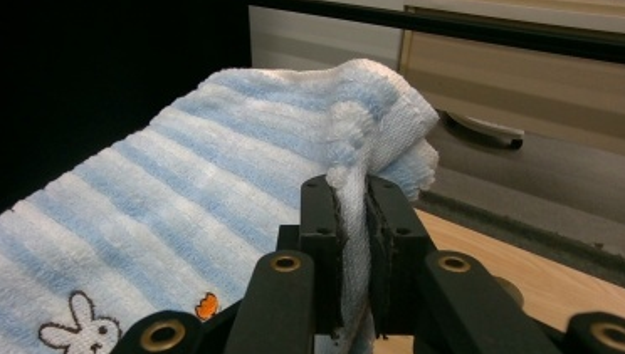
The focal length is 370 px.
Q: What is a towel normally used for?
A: A towel is normally used for drying or wiping things.
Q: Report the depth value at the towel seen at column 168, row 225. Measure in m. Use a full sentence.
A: The camera sees the towel seen at column 168, row 225 at a depth of 0.143 metres.
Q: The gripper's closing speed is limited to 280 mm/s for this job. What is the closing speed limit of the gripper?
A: The gripper's closing speed limit is 280 mm/s.
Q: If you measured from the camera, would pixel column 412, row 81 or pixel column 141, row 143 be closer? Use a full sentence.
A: Comparing how far pixel column 412, row 81 and pixel column 141, row 143 are from the camera, the nearer is pixel column 141, row 143.
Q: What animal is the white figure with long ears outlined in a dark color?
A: A rabbit
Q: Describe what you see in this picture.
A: A black gripper is pinching a blue and white striped cloth with a rabbit design on it, above a light wooden surface.
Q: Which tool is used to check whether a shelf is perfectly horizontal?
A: A spirit level
